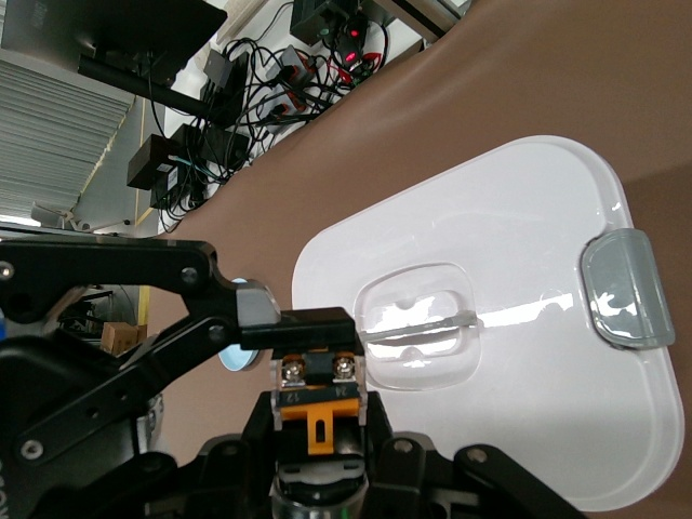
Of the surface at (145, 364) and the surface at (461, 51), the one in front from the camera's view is the surface at (145, 364).
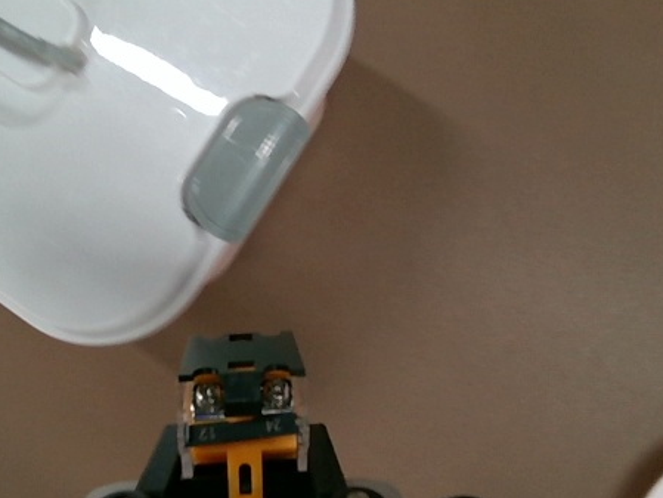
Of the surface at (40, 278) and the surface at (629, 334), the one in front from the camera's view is the surface at (40, 278).
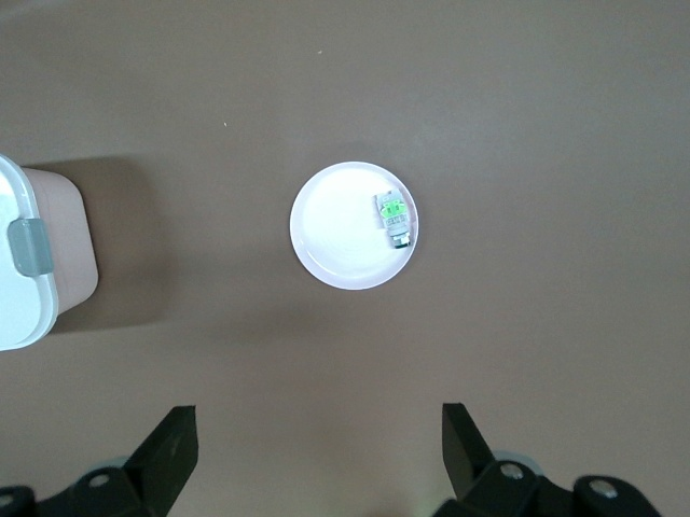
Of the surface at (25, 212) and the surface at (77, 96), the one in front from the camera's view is the surface at (25, 212).
